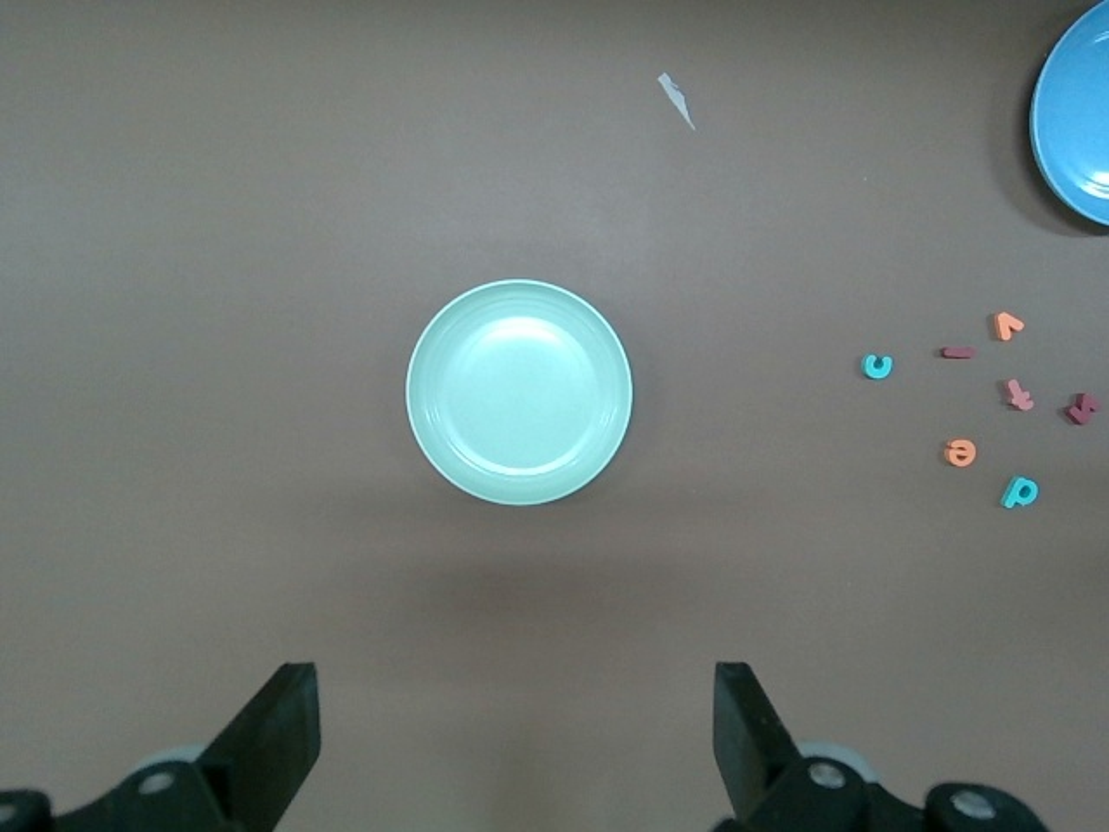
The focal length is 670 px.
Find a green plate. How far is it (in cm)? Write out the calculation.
Location: (522, 394)
Opposite edges: (439, 312), (598, 472)
Apparent span = sqrt((598 - 439)**2 + (472 - 312)**2) = 226 px
Real span ~ 19.8 cm
Depth = focal length * real span / apparent span = 670 * 19.8 / 226 = 58.7 cm
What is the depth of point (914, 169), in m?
0.59
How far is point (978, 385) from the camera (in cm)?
62.0
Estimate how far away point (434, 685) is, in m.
0.65
